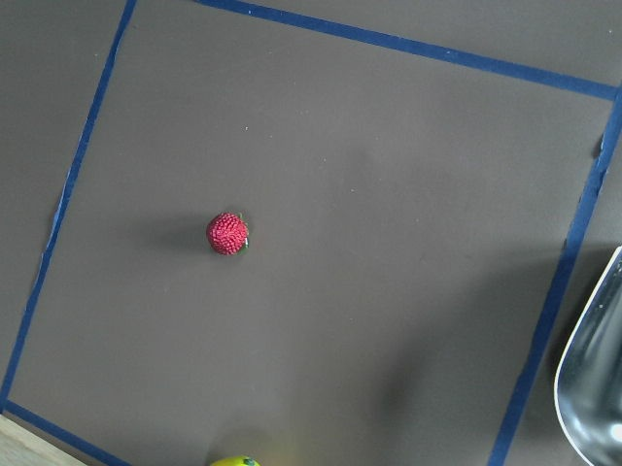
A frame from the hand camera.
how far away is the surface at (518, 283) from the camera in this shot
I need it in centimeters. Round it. roughly 31 centimeters
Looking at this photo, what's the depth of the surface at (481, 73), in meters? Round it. roughly 0.33 meters
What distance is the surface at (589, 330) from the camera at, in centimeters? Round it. roughly 29 centimeters
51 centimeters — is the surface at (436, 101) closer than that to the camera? yes
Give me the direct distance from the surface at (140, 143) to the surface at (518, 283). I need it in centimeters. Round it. roughly 32 centimeters
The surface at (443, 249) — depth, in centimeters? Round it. roughly 33 centimeters
